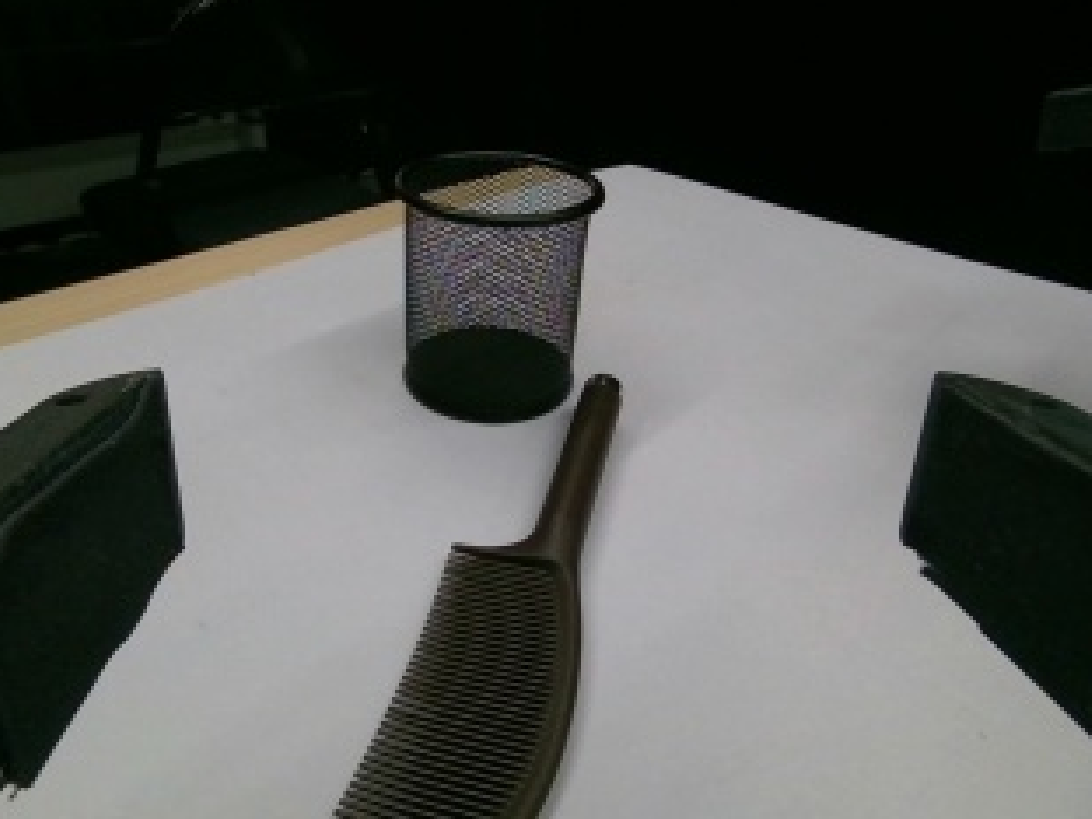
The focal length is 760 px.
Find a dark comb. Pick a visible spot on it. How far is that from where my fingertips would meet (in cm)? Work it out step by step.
Where the fingertips would meet: pixel (561, 412), depth ≈ 11.2 cm
Dark comb: pixel (470, 740), depth ≈ 20.9 cm
Forward = object depth - fingertip depth = 20.9 - 11.2 = 9.7 cm
Right of the fingertips ≈ -1.6 cm
Down from the fingertips ≈ 9.2 cm
Straight-line distance = sqrt(forward^2 + right^2 + down^2) = sqrt(9.7^2 + (-1.6)^2 + 9.2^2) = 13.5 cm
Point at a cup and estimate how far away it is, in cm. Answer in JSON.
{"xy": [516, 274], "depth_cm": 31.0}
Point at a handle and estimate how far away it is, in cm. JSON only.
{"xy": [558, 537], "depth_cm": 26.8}
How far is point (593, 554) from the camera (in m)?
0.281
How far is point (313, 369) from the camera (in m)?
0.382
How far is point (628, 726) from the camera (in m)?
0.222
